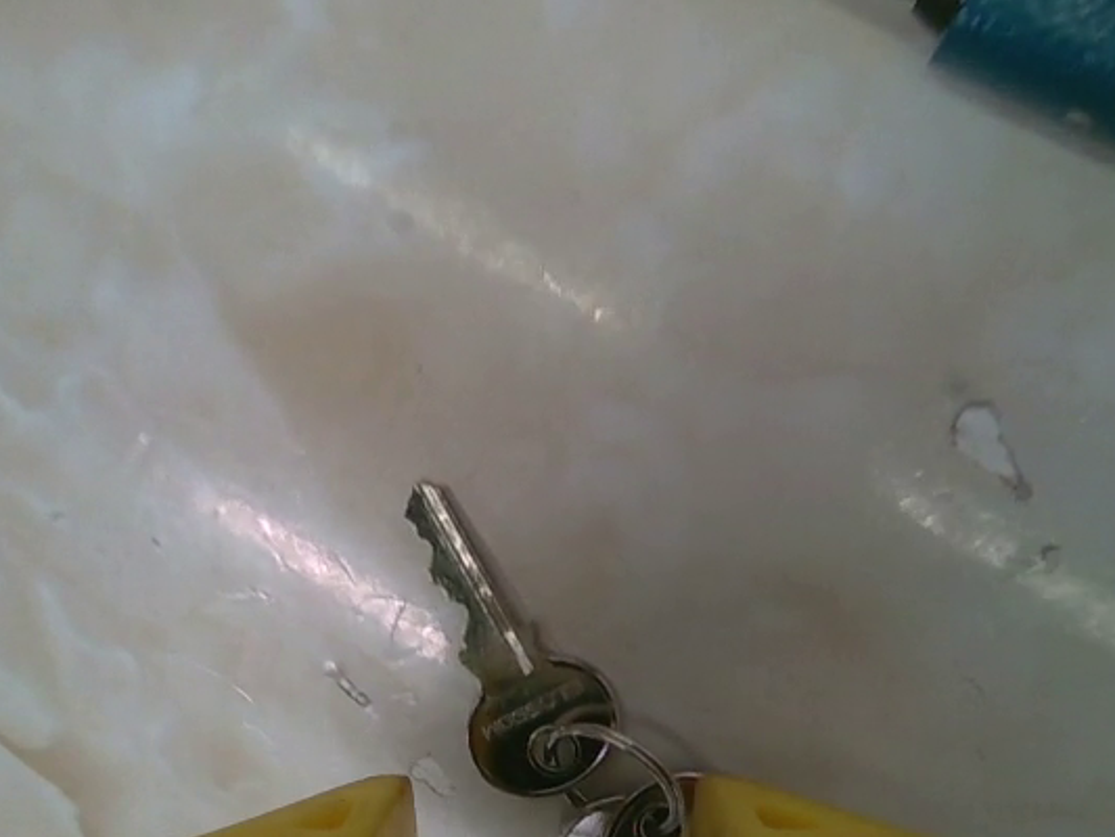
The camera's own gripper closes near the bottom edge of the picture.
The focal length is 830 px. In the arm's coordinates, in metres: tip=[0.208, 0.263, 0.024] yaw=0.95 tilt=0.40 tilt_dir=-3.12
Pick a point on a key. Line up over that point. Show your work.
Key: at (482, 612)
Going straight down, the gripper lands at: (574, 775)
Gap right in the image ≈ -0.013 m
Gap up in the image ≈ 0.019 m
Image right, in the arm's axes = (cos(yaw), sin(yaw)) = (cos(0.95), sin(0.95)) = (0.582, 0.813)
Image up, in the arm's axes = (-sin(yaw), cos(yaw)) = (-0.813, 0.582)
Move = gap right × image right + gap up × image up = -0.013 × (0.582, 0.813) + 0.019 × (-0.813, 0.582) = (-0.023, 0.000) m
Target = tip + move = (0.208, 0.263) + (-0.023, 0.000) = (0.185, 0.263) m
Distance to move = √((-0.023)² + 0.000²) = 0.023 m
Already lined up (within 0.02 m)? 0.023 ≥ 0.02, so no
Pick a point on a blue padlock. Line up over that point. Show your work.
Blue padlock: at (1093, 59)
Going straight down, the gripper lands at: (574, 775)
Gap right in the image ≈ 0.049 m
Gap up in the image ≈ 0.077 m
Image right, in the arm's axes = (cos(yaw), sin(yaw)) = (cos(0.95), sin(0.95)) = (0.582, 0.813)
Image up, in the arm's axes = (-sin(yaw), cos(yaw)) = (-0.813, 0.582)
Move = gap right × image right + gap up × image up = 0.049 × (0.582, 0.813) + 0.077 × (-0.813, 0.582) = (-0.034, 0.085) m
Target = tip + move = (0.208, 0.263) + (-0.034, 0.085) = (0.174, 0.348) m
Distance to move = √((-0.034)² + 0.085²) = 0.092 m
Already lined up (within 0.02 m)? 0.092 ≥ 0.02, so no
